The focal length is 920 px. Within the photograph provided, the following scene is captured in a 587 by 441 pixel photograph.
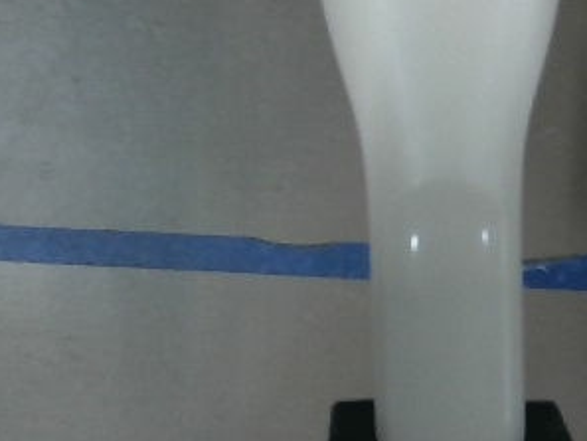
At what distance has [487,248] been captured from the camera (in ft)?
0.431

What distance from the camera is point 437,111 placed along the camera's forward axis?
126 mm

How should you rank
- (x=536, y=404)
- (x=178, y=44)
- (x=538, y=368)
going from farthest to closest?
(x=538, y=368) → (x=178, y=44) → (x=536, y=404)

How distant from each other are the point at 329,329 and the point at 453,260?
0.106 metres

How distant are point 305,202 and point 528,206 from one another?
5.3 cm

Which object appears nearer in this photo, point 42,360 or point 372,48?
point 372,48

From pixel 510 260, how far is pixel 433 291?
1.3cm

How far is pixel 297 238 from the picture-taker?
225 mm

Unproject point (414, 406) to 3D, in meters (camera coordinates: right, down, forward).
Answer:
(0.018, 0.027, 0.137)

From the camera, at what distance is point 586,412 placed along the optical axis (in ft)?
0.767

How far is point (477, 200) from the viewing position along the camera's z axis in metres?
0.130

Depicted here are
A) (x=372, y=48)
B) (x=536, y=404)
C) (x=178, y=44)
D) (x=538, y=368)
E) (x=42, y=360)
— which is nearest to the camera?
(x=372, y=48)

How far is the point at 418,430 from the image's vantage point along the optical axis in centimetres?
13.7

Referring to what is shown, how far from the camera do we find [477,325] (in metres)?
0.134

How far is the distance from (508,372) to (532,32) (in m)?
0.050

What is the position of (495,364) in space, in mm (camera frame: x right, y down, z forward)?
(30, 21, 135)

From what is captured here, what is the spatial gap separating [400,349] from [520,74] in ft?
0.143

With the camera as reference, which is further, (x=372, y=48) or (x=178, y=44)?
(x=178, y=44)

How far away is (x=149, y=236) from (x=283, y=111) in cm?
4.8

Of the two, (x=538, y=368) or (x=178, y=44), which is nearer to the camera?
(x=178, y=44)

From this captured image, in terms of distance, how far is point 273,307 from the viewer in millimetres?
234

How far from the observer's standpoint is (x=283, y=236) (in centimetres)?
22.5

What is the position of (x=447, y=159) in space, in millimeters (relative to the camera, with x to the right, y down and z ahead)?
(22, -9, 128)
